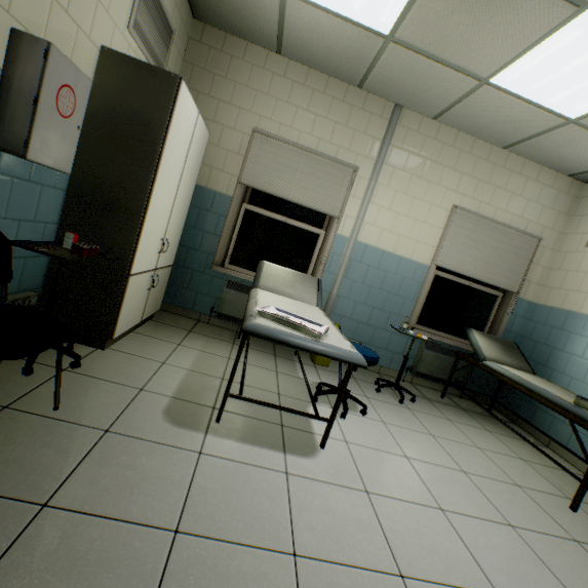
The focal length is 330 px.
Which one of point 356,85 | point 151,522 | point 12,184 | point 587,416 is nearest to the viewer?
point 151,522

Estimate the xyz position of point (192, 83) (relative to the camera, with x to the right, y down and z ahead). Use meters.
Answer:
(-1.16, -2.41, 3.78)

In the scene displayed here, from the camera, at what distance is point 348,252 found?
13.7 ft

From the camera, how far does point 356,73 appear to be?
11.9 feet

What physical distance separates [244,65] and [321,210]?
6.14 feet

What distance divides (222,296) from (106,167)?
1.97m

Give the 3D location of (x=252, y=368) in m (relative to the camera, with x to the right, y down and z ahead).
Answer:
(-0.40, 0.74, 3.22)

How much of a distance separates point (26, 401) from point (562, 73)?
4.46 meters

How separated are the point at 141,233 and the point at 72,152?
64 centimetres

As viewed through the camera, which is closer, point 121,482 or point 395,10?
point 121,482

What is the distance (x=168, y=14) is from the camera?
3.08 metres

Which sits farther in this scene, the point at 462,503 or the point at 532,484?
the point at 532,484

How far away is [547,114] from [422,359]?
303 centimetres

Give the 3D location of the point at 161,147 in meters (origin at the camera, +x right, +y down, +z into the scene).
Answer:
(-0.96, -1.07, 2.41)

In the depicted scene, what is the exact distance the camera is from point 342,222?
417 centimetres

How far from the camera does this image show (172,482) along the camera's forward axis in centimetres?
155

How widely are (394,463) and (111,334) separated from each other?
234 cm

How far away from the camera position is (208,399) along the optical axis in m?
2.38

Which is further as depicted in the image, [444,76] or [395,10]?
[444,76]

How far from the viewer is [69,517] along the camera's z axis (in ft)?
4.05

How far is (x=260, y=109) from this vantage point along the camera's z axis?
3886 millimetres

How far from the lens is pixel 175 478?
5.17 feet

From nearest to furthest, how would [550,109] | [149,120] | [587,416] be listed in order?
1. [149,120]
2. [587,416]
3. [550,109]
